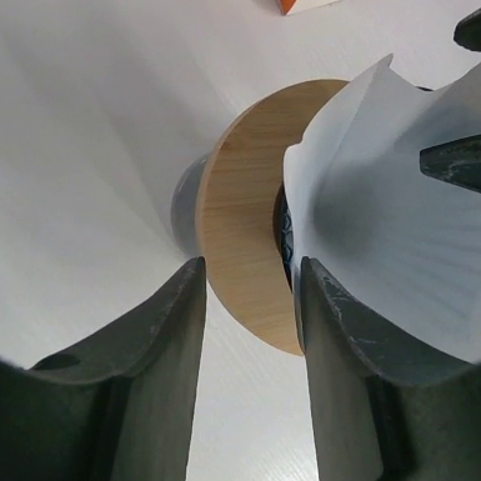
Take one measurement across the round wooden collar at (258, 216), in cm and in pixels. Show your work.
Real size: about 9.5 cm
Edge pixels: (241, 322), (279, 92)
Size in the image = sqrt((279 - 241)^2 + (322 - 92)^2) = 233 px
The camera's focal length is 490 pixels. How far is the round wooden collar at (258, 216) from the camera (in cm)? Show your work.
Depth = focal length * real size / size in the image = 490 * 9.5 / 233 = 20.0 cm
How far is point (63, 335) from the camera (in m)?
0.30
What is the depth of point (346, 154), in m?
0.18
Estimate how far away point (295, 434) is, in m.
0.36
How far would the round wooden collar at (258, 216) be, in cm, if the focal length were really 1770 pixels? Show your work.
Depth = focal length * real size / size in the image = 1770 * 9.5 / 233 = 72.2 cm
